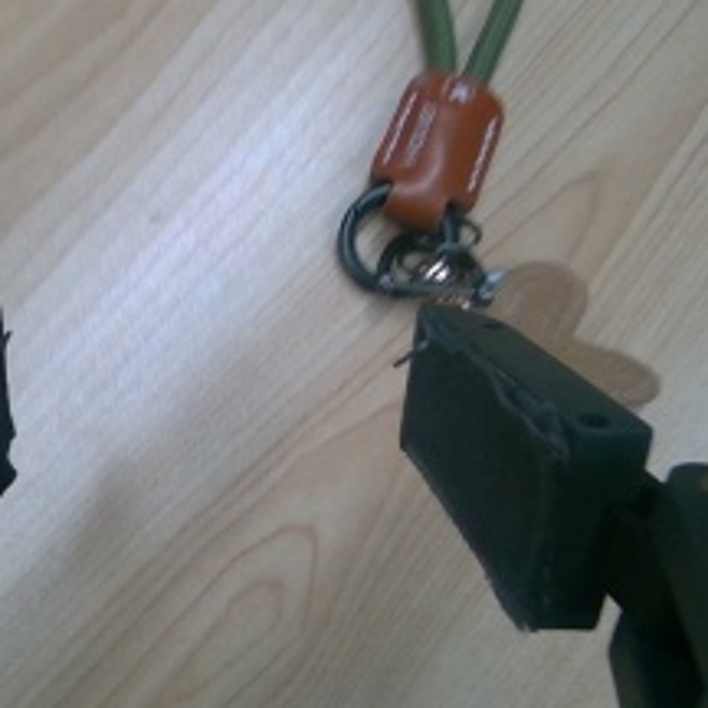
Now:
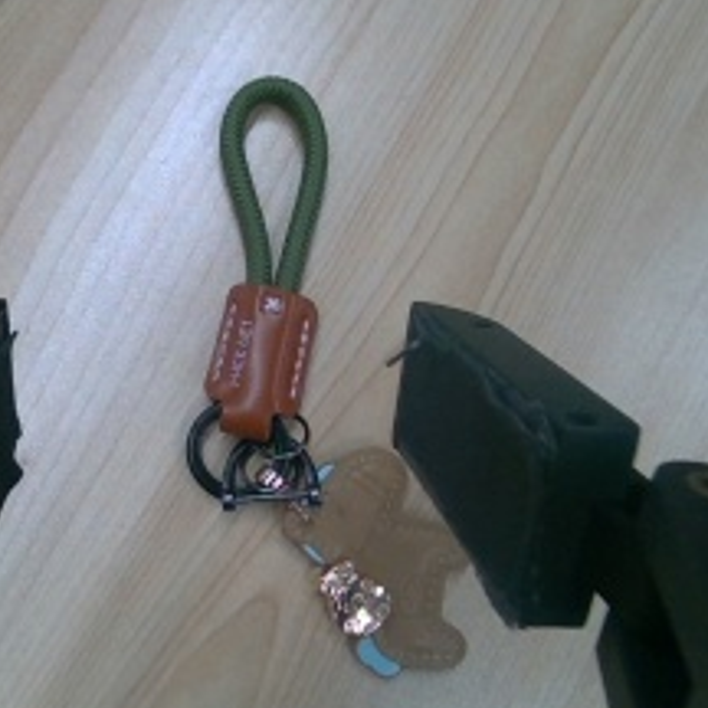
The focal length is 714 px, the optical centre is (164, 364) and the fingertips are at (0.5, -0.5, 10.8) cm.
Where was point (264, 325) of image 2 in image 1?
[447, 115]
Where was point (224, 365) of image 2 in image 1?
[397, 149]
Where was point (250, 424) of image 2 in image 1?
[421, 209]
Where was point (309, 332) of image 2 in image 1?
[495, 131]
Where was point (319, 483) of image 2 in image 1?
[488, 286]
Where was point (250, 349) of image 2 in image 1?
[430, 133]
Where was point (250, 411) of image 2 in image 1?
[425, 193]
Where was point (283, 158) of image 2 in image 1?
out of view
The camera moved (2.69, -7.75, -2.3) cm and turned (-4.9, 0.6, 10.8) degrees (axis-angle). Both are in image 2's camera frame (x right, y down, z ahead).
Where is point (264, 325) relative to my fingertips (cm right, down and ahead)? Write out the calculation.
Match in image 1: (447, 115)
Lens distortion: small
Corrected for the turn = (447, 115) rotated by (4.9, -0.6, -10.8) degrees = (390, -5)
Disparity in y = -5 - 325 = -330 px
Pixels from centre = -5 - 364 = -369 px
Depth = (focal length × move down - pixels from centre × move ahead) / disparity = (714 × (-7.75) - (-369) × (-2.3)) / (-330) = (-5533.5 - 848.7) / (-330) = -6382.2 / (-330) = 19.3 cm
Right of the camera = (x - centre x) × depth / focal length = (264 - 164) × 19.3 / 714 = 2.7 cm
Down from the camera = (y - centre y) × depth / focal length = (325 - 364) × 19.3 / 714 = -1.1 cm
Offset = (right, down, depth) - fingertips = (2.7, -1.1, 19.3) - (0.5, -0.5, 10.8) = (2.2, -0.6, 8.5) cm
Would closing now pinch that exact spot? no
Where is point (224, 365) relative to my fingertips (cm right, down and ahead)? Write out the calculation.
Match in image 1: (397, 149)
Lens distortion: small
Corrected for the turn = (397, 149) rotated by (4.9, -0.6, -10.8) degrees = (345, 41)
Disparity in y = 41 - 365 = -324 px
Pixels from centre = 41 - 364 = -323 px
Depth = (focal length × move down - pixels from centre × move ahead) / disparity = (714 × (-7.75) - (-323) × (-2.3)) / (-324) = (-5533.5 - 742.9) / (-324) = -6276.4 / (-324) = 19.4 cm
Right of the camera = (x - centre x) × depth / focal length = (224 - 164) × 19.4 / 714 = 1.6 cm
Down from the camera = (y - centre y) × depth / focal length = (365 - 364) × 19.4 / 714 = 0.0 cm
Offset = (right, down, depth) - fingertips = (1.6, 0.0, 19.4) - (0.5, -0.5, 10.8) = (1.1, 0.5, 8.6) cm
Would closing now pinch that exact spot? no
